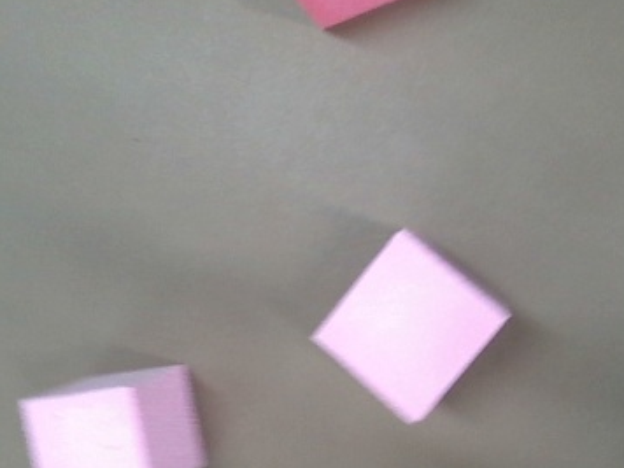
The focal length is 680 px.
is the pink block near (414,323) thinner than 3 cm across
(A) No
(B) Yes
A
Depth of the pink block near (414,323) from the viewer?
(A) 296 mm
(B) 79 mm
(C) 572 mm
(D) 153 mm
A
